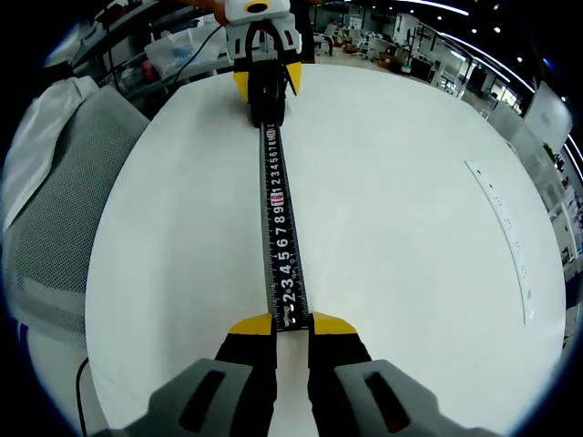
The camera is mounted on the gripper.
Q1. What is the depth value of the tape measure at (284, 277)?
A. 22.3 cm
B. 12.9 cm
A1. B. 12.9 cm

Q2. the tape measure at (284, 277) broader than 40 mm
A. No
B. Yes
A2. A. No

